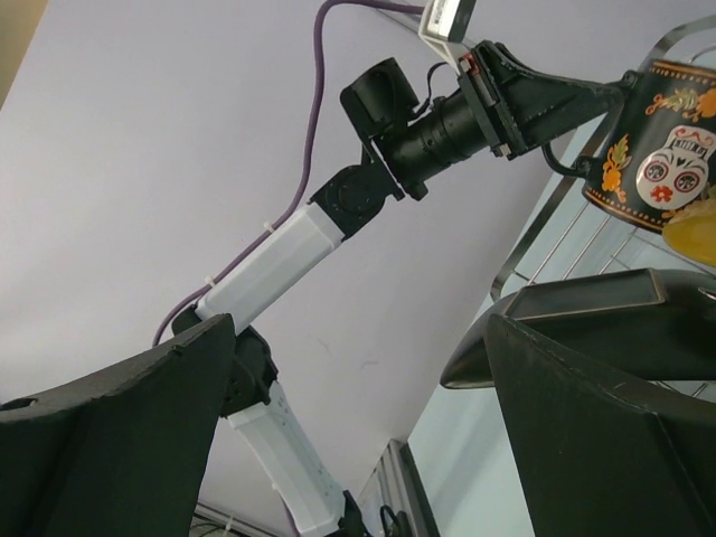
Looking at the point at (x=9, y=274) and the point at (x=623, y=258), what sits nearer the lens is the point at (x=623, y=258).
The distance from the camera to the point at (x=656, y=445) is 0.064 m.
From the lens, the point at (x=71, y=323) is about 0.827 m away.
From the look of it, the point at (x=336, y=422) is 0.880 m from the camera.
